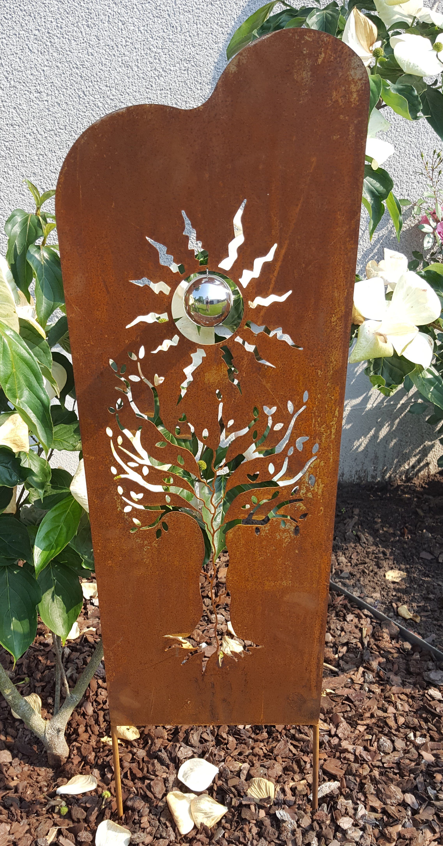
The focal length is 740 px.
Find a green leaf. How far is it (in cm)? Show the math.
Position in the image: (20, 244)
Edges: (22, 209), (26, 297)
Apparent size = sqrt((26 - 22)^2 + (297 - 209)^2) = 88 px
True size ≈ 12.3 cm
Depth = focal length * true size / apparent size = 740 * 12.3 / 88 = 103.4 cm
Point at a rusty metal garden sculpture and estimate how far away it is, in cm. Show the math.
Position in the image: (227, 390)
Edges: (198, 722), (251, 46)
Apparent size = sqrt((251 - 198)^2 + (722 - 46)^2) = 678 px
True size ≈ 86.3 cm
Depth = focal length * true size / apparent size = 740 * 86.3 / 678 = 94.2 cm
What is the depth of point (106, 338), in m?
0.93
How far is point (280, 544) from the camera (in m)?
1.03
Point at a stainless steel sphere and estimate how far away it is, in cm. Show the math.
Position in the image: (208, 300)
Edges: (202, 325), (213, 276)
Apparent size = sqrt((213 - 202)^2 + (325 - 276)^2) = 50 px
True size ≈ 5.8 cm
Depth = focal length * true size / apparent size = 740 * 5.8 / 50 = 85.8 cm
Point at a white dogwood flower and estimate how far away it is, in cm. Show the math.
Position in the image: (378, 143)
Edges: (375, 108), (379, 166)
Apparent size = sqrt((379 - 375)^2 + (166 - 108)^2) = 58 px
True size ≈ 7.6 cm
Depth = focal length * true size / apparent size = 740 * 7.6 / 58 = 97.0 cm
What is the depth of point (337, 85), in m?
0.84
